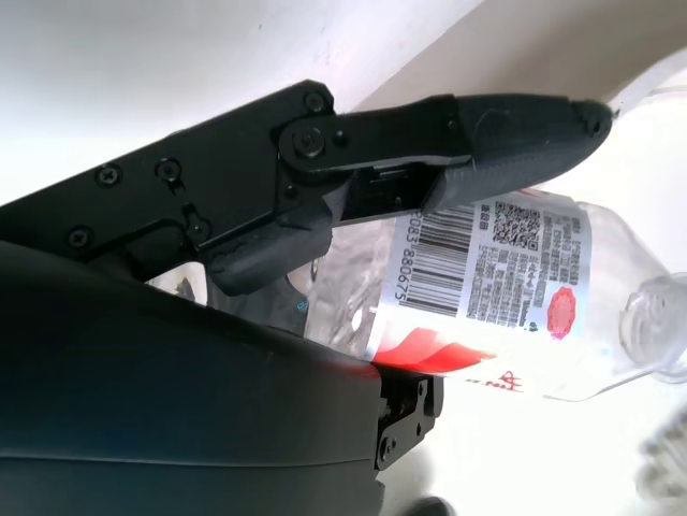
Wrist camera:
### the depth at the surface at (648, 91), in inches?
32.7 in

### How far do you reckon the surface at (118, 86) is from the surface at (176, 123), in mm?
67 mm

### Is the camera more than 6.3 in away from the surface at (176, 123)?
yep

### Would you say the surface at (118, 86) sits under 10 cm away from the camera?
nope

